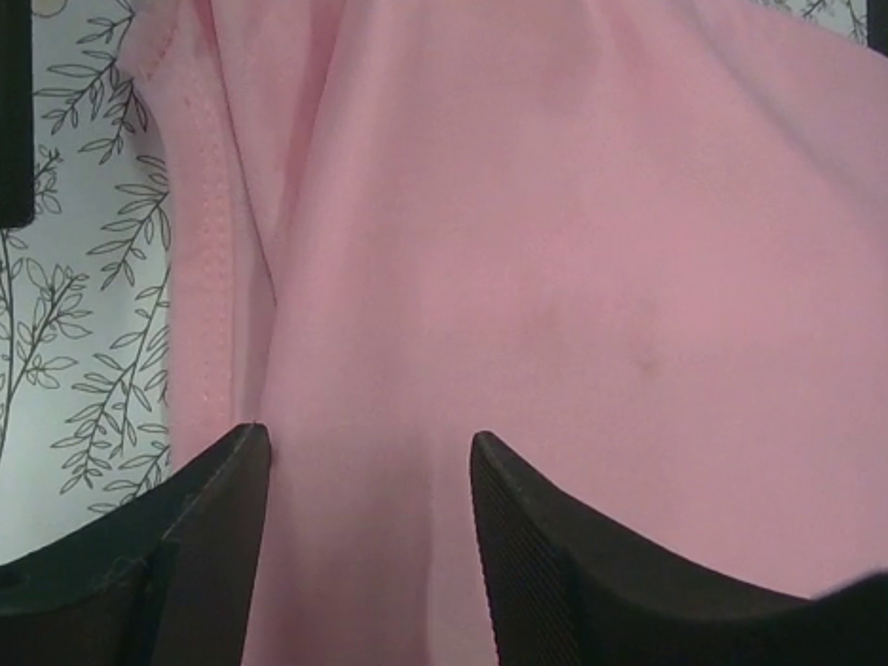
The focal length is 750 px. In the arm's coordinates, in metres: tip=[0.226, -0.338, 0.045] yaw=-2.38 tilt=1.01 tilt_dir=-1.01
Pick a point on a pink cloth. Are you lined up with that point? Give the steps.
Pink cloth: at (539, 190)
Going straight down, the gripper lands at: (346, 442)
Error right in the picture ≈ 0.049 m
Error up in the picture ≈ 0.061 m
Picture right, in the arm's axes = (cos(yaw), sin(yaw)) = (cos(-2.38), sin(-2.38)) = (-0.724, -0.690)
Picture up, in the arm's axes = (-sin(yaw), cos(yaw)) = (0.690, -0.724)
Move = error right * picture right + error up * picture up = 0.049 * (-0.724, -0.690) + 0.061 * (0.690, -0.724) = (0.007, -0.078) m
New position = tip + move = (0.226, -0.338) + (0.007, -0.078) = (0.233, -0.416) m
Distance to move = sqrt(0.007^2 + (-0.078)^2) = 0.078 m
Lined up (within 0.02 m)? 0.078 >= 0.02, so no
